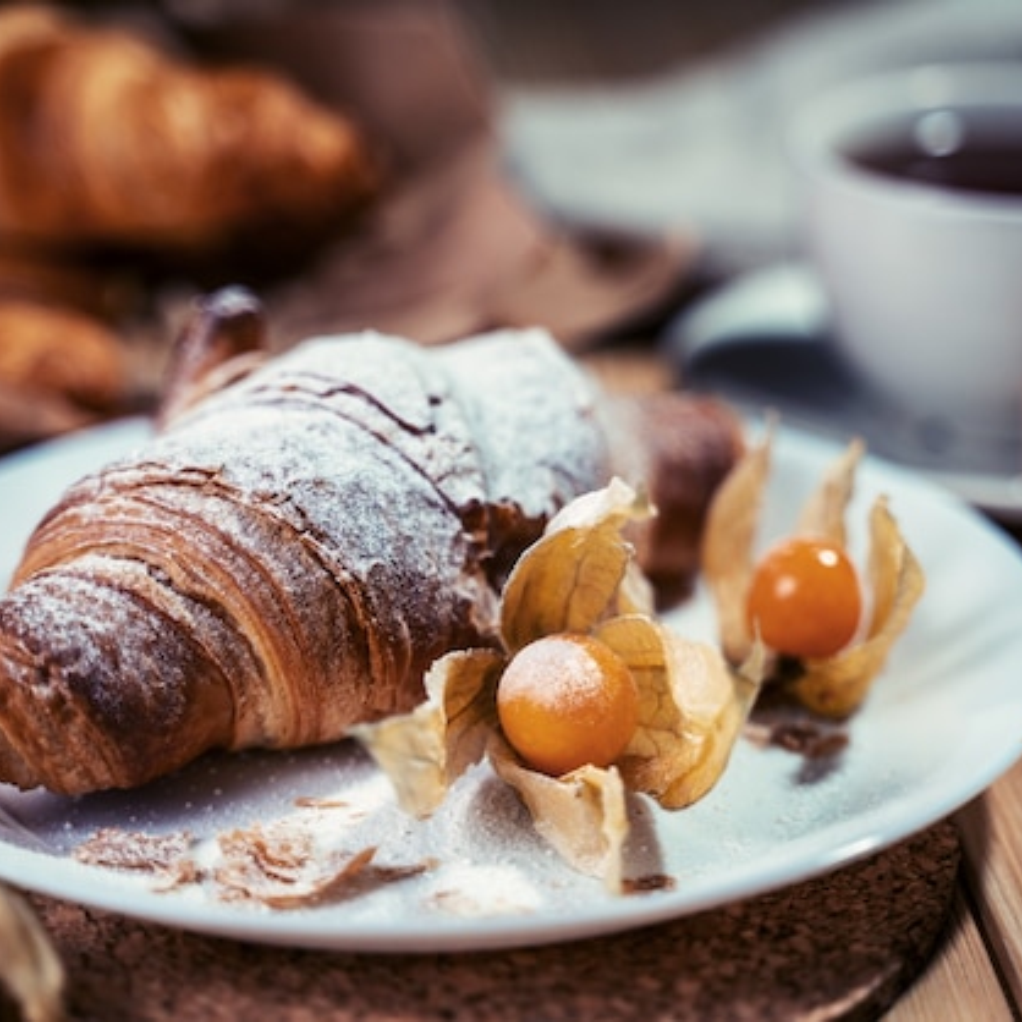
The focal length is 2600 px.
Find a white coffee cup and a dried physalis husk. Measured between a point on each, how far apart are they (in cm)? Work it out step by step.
White coffee cup: at (1020, 240), depth ~ 48.4 cm
Dried physalis husk: at (614, 619), depth ~ 37.8 cm
Difference across the image ~ 10.2 cm
Depth difference = 48.4 - 37.8 = 10.6 cm
Total distance = sqrt(difference across the image**2 + depth difference**2) = sqrt(10.2**2 + 10.6**2) = 14.7 cm
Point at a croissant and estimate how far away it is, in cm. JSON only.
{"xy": [279, 551], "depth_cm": 37.7}
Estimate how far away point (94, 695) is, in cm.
36.2
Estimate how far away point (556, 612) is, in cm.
38.3
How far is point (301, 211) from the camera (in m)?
0.582
